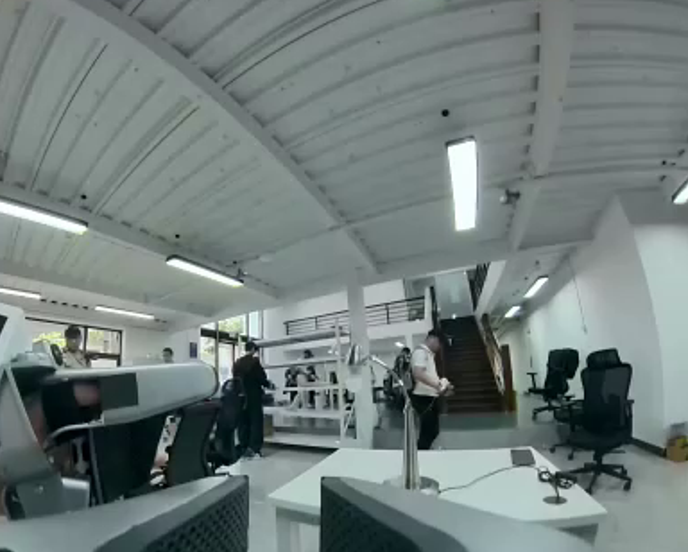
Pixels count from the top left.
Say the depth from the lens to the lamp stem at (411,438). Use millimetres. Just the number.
613

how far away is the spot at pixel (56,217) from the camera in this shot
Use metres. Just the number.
1.551

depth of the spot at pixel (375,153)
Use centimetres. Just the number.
238.2

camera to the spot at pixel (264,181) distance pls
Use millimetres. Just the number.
2506

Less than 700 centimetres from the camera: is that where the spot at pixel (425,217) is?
yep

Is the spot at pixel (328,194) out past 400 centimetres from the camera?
nope

